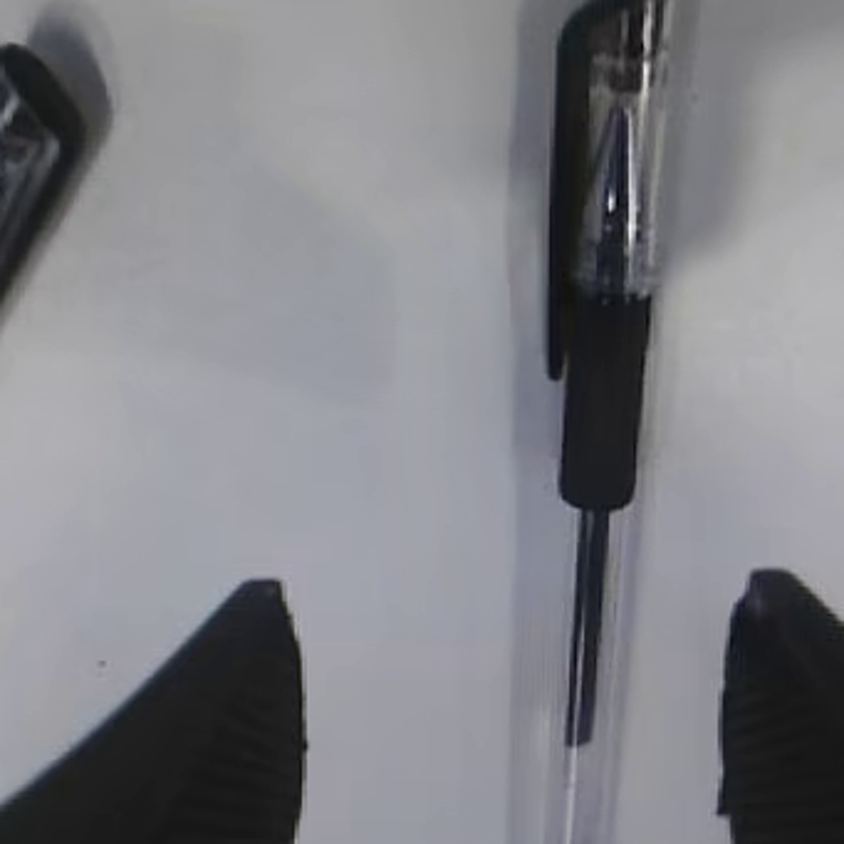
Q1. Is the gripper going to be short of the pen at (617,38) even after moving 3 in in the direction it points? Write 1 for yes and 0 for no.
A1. 0

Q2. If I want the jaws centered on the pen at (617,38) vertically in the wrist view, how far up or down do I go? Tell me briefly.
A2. 1.9 in up.

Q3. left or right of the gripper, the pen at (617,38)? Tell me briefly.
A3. I'd say right.

